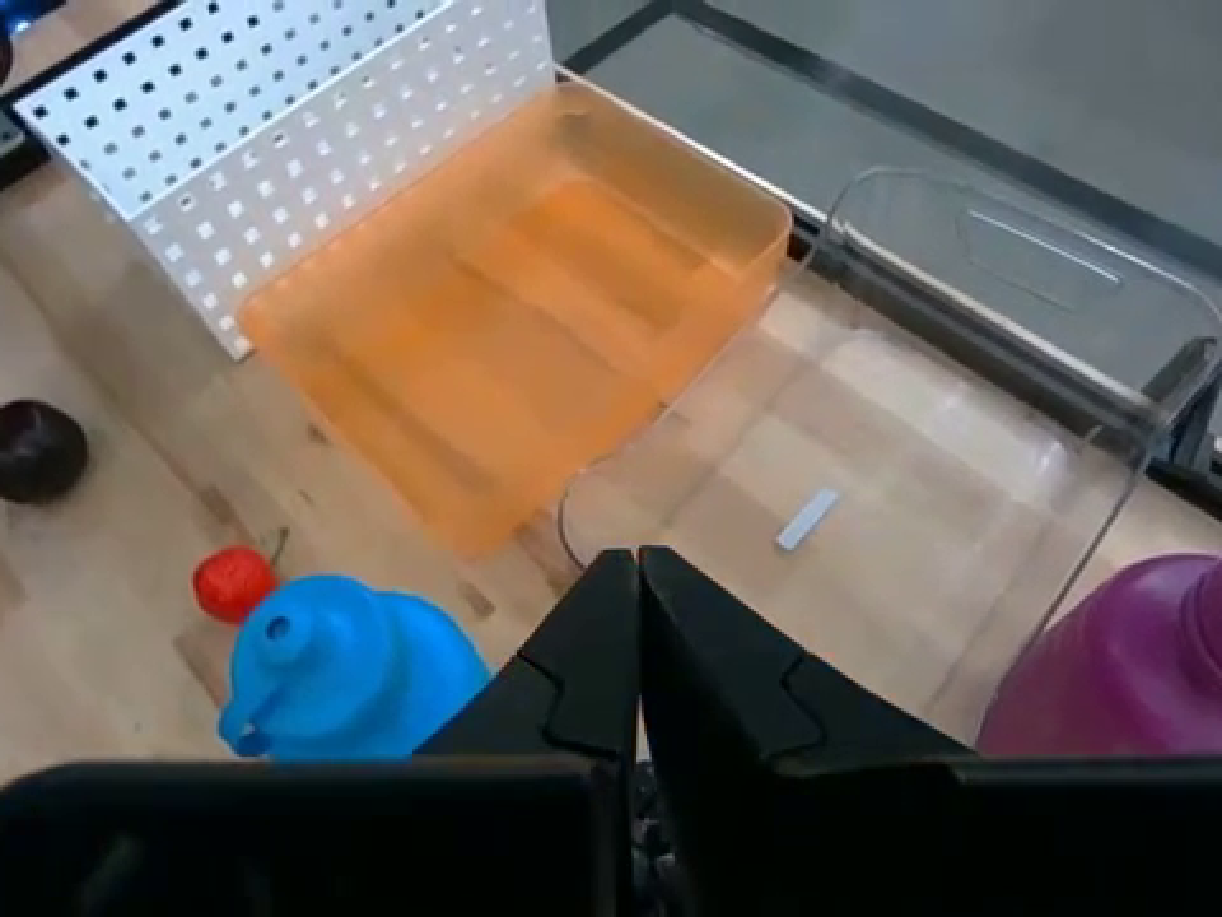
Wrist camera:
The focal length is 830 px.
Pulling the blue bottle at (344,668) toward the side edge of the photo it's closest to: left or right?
left
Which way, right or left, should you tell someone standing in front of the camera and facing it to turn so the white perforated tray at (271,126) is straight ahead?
right
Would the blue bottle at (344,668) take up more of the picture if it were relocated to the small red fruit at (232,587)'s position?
no
